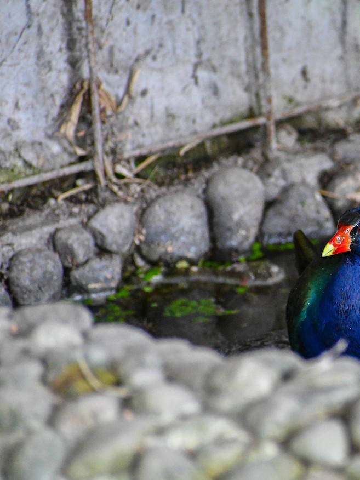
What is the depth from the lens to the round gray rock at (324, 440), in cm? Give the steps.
Edge pixels: (290, 445), (349, 445)
Actual size across the view ≈ 4.3 cm
Size in the image = 349 - 290 = 59 px
Focal length ≈ 8700 px
Depth = focal length * actual size / size in the image = 8700 * 4.3 / 59 = 634.1 cm
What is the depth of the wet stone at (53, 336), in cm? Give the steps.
Edge pixels: (30, 341), (80, 332)
Actual size across the view ≈ 4.0 cm
Size in the image = sqrt((80 - 30)^2 + (341 - 332)^2) = 51 px
Depth = focal length * actual size / size in the image = 8700 * 4.0 / 51 = 682.4 cm
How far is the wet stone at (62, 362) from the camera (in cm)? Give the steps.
Edge pixels: (44, 357), (83, 357)
Actual size across the view ≈ 3.1 cm
Size in the image = 83 - 44 = 39 px
Depth = focal length * actual size / size in the image = 8700 * 3.1 / 39 = 691.5 cm
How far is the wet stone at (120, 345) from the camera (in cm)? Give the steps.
Edge pixels: (87, 347), (153, 339)
Actual size across the view ≈ 5.3 cm
Size in the image = sqrt((153 - 87)^2 + (347 - 339)^2) = 66 px
Depth = focal length * actual size / size in the image = 8700 * 5.3 / 66 = 698.6 cm
